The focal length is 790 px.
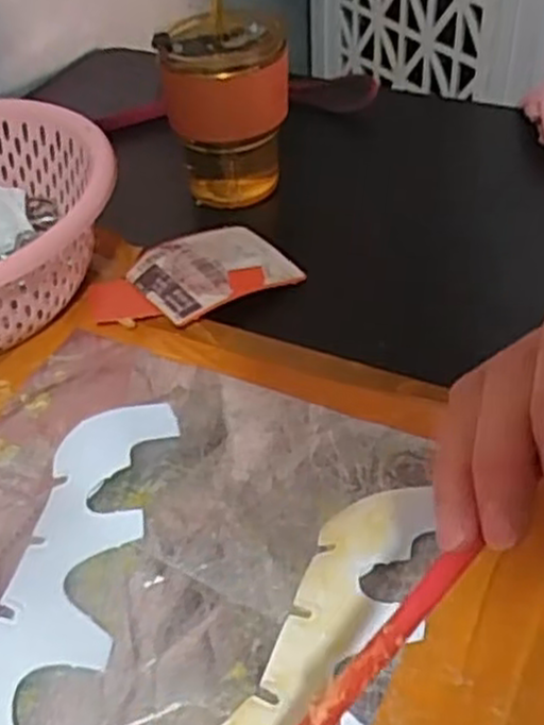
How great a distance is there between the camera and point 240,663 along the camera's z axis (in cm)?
32.7

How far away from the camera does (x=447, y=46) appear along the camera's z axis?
32.48 inches

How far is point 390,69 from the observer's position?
2.982 ft

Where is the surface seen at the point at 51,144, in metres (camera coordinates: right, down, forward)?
(-0.154, -0.152, 0.539)

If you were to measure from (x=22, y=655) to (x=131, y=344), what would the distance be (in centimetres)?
20.6

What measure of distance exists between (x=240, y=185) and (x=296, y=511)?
0.985 ft

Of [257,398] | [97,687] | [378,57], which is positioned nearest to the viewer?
[97,687]

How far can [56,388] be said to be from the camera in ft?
1.486

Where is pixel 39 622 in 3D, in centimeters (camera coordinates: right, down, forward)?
(-10.2, 11.4, 33.9)

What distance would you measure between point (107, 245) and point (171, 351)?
0.120 meters

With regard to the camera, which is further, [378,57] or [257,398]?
[378,57]

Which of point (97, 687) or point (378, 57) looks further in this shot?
point (378, 57)

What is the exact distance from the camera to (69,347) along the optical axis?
484mm

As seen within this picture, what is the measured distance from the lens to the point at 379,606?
339mm

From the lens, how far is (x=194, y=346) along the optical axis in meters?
0.477

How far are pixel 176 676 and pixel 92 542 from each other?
76mm

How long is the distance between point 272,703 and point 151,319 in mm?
252

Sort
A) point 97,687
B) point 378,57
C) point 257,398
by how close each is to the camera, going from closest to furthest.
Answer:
point 97,687 → point 257,398 → point 378,57

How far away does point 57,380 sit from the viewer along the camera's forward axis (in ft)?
1.509

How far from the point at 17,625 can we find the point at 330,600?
137 mm

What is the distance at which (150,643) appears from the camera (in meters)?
0.335

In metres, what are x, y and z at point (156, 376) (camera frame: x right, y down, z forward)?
(-0.068, 0.008, 0.458)
